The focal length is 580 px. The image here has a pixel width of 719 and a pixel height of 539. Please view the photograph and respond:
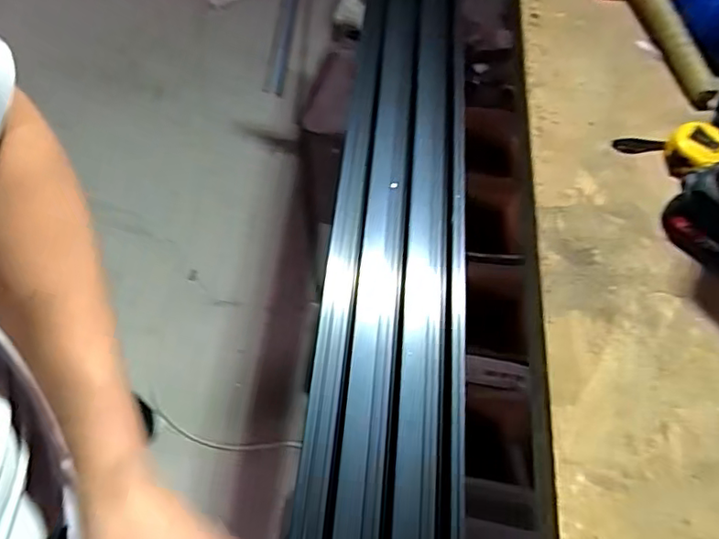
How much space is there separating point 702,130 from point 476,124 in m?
0.671

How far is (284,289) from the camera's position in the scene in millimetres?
1600

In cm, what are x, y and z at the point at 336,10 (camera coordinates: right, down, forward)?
(-8.1, -85.8, 189.9)

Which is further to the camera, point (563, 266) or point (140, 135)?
point (140, 135)

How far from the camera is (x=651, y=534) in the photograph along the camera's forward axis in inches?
20.10

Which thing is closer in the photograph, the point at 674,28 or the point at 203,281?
the point at 674,28

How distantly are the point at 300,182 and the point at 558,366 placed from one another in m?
1.392

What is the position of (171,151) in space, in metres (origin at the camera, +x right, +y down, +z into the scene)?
(-0.601, -0.375, 1.781)

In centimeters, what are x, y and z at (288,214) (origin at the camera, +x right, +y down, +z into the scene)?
(-22.2, -16.9, 176.3)

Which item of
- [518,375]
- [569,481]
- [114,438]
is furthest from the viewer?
[518,375]

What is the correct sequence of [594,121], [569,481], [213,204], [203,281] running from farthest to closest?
[213,204] > [203,281] > [594,121] > [569,481]

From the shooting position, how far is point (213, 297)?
1534mm

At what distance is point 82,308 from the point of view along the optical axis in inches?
13.10

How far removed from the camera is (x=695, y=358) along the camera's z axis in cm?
60.3

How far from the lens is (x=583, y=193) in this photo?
2.266 ft

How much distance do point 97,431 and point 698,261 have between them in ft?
2.065

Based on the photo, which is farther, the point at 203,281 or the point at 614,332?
the point at 203,281

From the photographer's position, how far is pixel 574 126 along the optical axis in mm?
743

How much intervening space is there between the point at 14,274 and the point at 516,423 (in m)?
0.961

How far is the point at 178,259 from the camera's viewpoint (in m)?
1.589

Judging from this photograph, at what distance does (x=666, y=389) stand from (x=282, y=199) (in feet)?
4.540

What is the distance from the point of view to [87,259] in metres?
0.340

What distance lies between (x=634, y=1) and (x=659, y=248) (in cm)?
42.6
